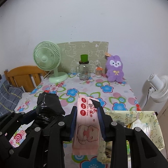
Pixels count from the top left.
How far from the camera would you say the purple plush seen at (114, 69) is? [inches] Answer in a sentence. The depth is 21.1 inches.
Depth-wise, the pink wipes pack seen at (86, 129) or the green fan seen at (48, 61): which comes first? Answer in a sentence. The nearer one is the pink wipes pack.
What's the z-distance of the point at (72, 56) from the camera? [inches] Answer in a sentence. It's roughly 25.8 inches from the lens.
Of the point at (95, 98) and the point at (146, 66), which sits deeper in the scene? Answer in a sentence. It's the point at (146, 66).
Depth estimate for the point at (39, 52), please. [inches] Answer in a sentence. The point at (39, 52) sits about 16.8 inches away.
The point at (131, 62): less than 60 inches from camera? yes
